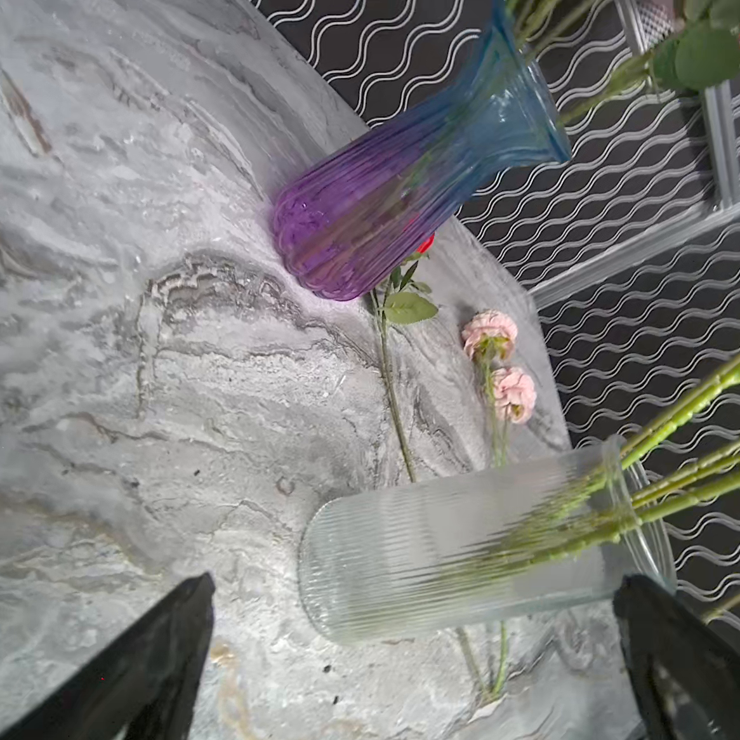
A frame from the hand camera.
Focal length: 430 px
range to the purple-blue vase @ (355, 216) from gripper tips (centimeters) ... 26.9
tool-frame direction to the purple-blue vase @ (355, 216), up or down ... up
